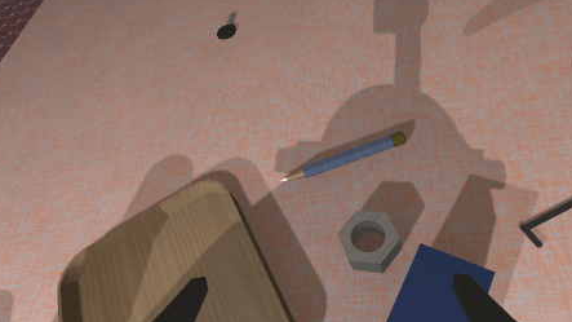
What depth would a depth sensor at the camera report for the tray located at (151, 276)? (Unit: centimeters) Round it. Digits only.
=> 25
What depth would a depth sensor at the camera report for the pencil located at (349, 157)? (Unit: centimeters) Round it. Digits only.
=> 25
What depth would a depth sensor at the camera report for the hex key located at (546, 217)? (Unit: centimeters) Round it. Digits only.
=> 19
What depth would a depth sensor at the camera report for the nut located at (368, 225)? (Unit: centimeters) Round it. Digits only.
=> 22
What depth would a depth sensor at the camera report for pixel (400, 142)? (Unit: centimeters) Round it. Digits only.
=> 25
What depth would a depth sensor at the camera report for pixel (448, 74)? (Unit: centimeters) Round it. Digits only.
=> 28
